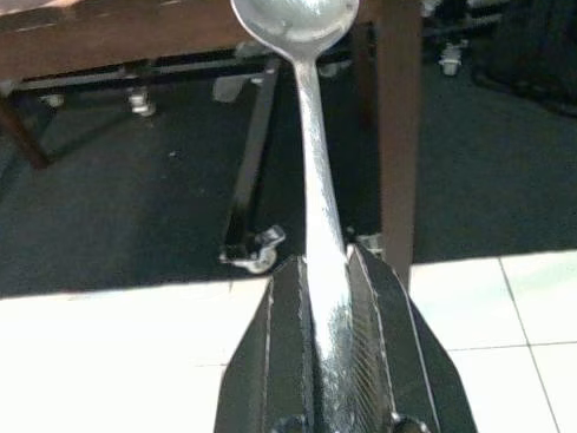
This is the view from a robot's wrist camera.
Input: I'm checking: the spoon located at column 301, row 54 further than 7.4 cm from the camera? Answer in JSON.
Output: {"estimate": true}
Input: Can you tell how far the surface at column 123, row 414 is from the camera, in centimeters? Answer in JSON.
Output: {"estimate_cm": 86}
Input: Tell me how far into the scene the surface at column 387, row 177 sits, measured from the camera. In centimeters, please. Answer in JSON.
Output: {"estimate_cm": 57}
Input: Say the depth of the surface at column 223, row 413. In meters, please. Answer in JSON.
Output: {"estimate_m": 0.07}
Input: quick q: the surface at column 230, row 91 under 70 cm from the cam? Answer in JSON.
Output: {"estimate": false}
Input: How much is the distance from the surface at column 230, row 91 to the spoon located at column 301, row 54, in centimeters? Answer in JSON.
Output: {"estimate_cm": 130}
